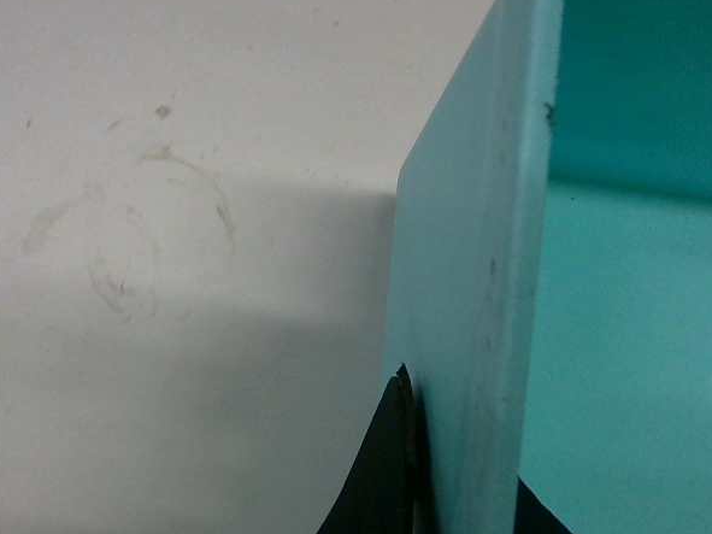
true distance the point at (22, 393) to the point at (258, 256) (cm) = 9.7
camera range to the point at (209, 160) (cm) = 19.0
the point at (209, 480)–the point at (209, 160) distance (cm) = 11.8
